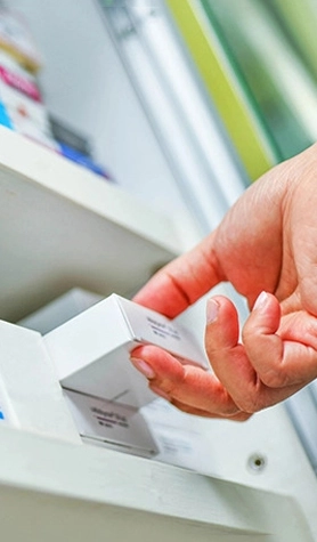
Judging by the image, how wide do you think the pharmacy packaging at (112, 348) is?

roughly 6.7 cm

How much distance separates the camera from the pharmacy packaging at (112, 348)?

roughly 85.5 cm

